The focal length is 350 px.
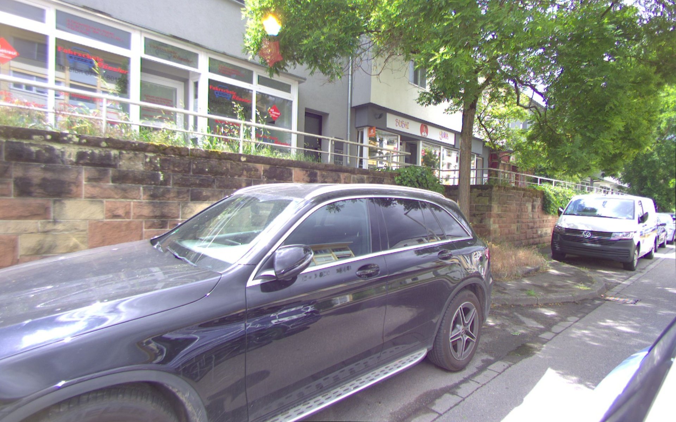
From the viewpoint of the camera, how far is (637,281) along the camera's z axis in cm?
728

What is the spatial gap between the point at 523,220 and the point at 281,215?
1047 cm

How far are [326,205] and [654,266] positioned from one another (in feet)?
36.6

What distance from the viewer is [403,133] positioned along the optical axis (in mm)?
13144

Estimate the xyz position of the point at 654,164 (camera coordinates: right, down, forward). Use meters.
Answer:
(24.79, -3.18, 26.97)

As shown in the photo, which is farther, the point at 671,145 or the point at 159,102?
the point at 671,145

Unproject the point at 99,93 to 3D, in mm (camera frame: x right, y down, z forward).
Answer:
(-2442, -1141, 3640)

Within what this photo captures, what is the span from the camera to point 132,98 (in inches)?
151

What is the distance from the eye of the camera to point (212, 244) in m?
3.09

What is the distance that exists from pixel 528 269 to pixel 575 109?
296 cm

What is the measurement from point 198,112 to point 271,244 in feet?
6.39

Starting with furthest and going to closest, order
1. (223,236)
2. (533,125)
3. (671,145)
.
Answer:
(671,145)
(533,125)
(223,236)

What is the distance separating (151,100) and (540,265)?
7.48 metres

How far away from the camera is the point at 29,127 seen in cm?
317

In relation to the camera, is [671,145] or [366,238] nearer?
[366,238]

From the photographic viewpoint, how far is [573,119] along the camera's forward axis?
5515 millimetres

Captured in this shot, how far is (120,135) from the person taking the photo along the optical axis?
154 inches

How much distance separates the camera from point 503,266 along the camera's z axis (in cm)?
657

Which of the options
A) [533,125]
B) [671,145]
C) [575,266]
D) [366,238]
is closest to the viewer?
[366,238]

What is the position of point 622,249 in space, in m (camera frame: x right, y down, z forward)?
(7.16, 1.01, 8.65)

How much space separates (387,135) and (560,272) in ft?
23.5

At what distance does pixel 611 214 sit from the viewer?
9.38m
